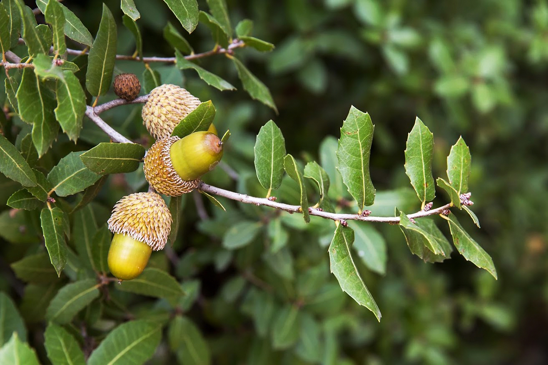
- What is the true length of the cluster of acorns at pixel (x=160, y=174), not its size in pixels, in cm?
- Roughly 6.9 centimetres at its longest.
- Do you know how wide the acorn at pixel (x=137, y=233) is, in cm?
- I'd put it at 2.1 centimetres.
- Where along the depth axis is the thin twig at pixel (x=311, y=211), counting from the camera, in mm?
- Approximately 294 millimetres.
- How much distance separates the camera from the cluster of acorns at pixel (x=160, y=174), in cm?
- Estimated at 28.2 centimetres.
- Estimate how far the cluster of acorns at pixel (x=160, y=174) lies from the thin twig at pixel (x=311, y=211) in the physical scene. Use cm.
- Approximately 5.6 centimetres.
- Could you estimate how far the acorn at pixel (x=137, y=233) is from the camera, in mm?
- Depth: 282 millimetres.
